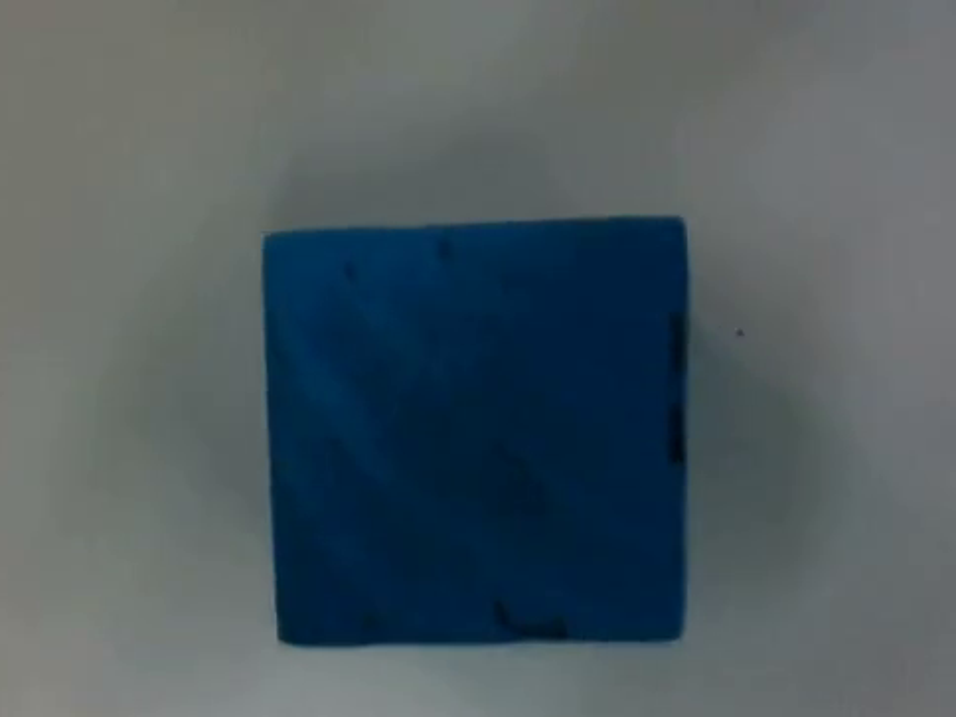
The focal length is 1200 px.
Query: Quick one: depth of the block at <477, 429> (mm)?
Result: 145
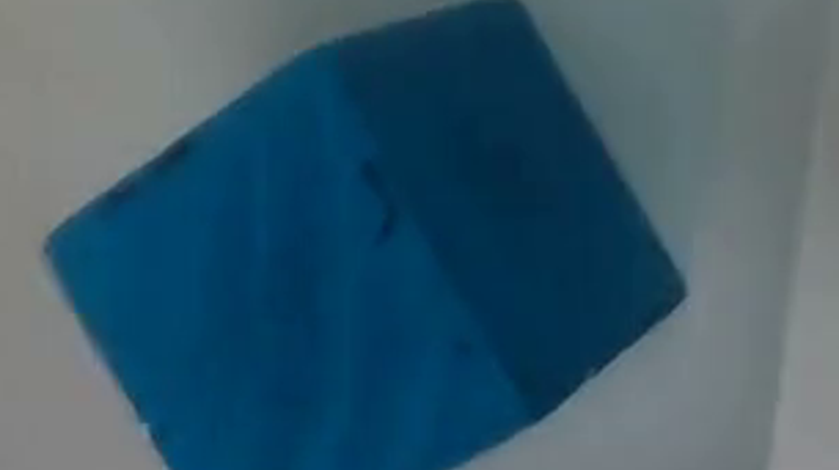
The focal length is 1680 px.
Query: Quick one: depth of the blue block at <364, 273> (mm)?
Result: 192
